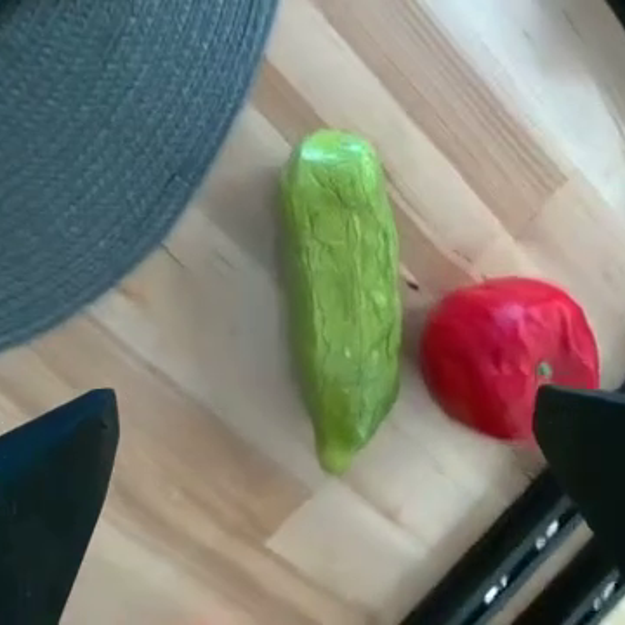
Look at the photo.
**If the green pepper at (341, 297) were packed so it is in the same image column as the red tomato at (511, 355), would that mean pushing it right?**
Yes

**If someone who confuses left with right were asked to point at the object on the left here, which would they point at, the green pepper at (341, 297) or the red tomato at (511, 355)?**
The red tomato

